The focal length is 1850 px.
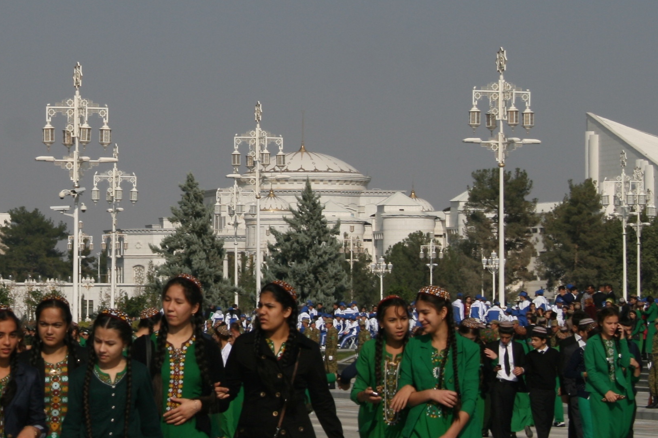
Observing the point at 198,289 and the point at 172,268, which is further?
the point at 172,268

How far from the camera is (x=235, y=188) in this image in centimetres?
7046

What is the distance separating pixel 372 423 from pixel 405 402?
0.45 m

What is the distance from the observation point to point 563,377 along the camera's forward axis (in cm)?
2113

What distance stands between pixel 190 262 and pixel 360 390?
61157mm

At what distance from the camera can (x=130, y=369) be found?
911cm

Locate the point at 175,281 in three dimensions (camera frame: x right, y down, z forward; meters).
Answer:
(-0.76, 0.31, 9.14)

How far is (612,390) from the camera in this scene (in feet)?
60.8

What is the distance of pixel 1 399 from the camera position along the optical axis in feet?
28.8

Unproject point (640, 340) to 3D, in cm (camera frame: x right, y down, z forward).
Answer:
(514, 201, 3130)

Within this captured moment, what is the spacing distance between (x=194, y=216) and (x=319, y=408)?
63.2m

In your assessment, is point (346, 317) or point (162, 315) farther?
point (346, 317)

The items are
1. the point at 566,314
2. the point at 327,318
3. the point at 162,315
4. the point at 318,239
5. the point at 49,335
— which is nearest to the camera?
the point at 49,335

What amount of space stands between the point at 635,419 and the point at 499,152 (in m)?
16.6

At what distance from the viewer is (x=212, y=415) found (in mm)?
10071

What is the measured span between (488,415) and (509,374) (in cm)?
95

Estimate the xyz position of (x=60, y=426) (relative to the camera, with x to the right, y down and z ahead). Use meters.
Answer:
(-1.32, 1.02, 9.02)

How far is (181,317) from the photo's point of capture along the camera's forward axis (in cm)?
945

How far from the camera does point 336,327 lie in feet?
166

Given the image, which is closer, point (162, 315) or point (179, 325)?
point (179, 325)

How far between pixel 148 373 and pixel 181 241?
64054 millimetres

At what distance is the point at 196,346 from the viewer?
955 cm

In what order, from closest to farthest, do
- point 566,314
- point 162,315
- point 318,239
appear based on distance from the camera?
point 162,315, point 566,314, point 318,239
